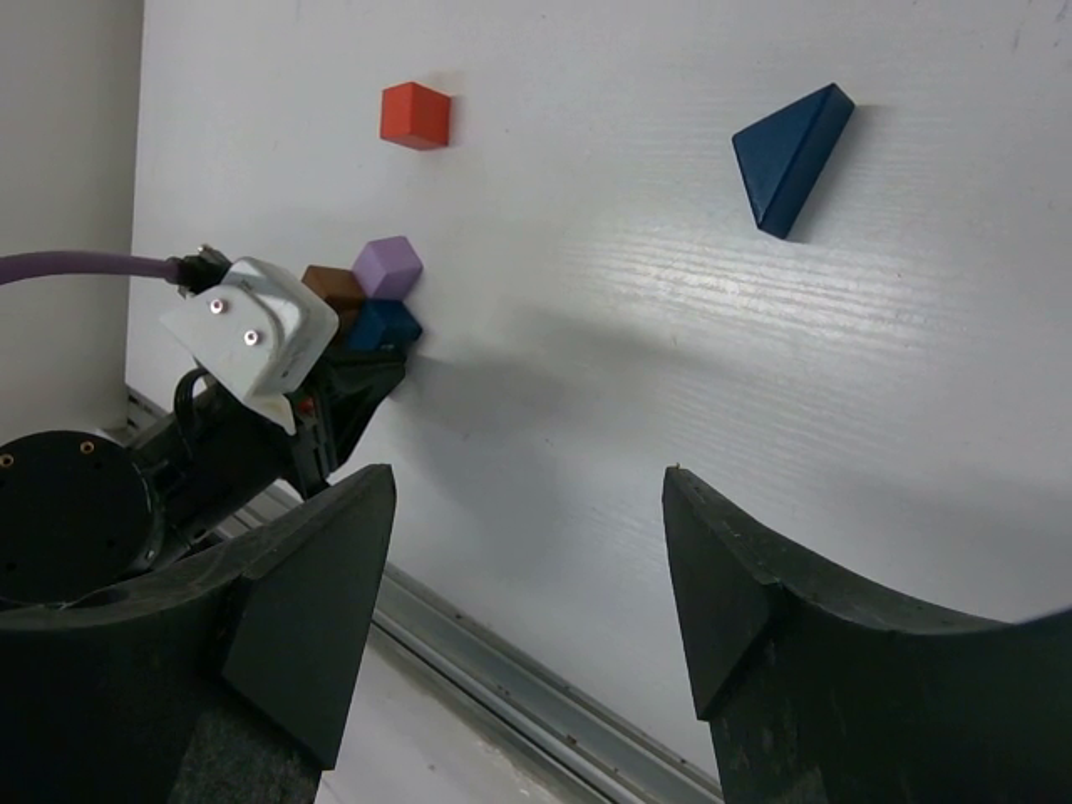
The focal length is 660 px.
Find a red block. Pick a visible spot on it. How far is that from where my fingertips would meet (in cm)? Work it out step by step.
Where the fingertips would meet: pixel (524, 482), depth ≈ 14.9 cm
Red block: pixel (414, 113), depth ≈ 37.9 cm
Forward = object depth - fingertip depth = 37.9 - 14.9 = 23.0 cm
Right of the fingertips ≈ -7.3 cm
Down from the fingertips ≈ -18.4 cm
Straight-line distance = sqrt(forward^2 + right^2 + down^2) = sqrt(23.0^2 + (-7.3)^2 + (-18.4)^2) = 30.3 cm
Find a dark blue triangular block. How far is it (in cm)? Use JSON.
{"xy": [783, 151], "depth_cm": 24.7}
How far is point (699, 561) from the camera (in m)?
0.111
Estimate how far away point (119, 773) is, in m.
0.061
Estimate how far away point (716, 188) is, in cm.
29.5
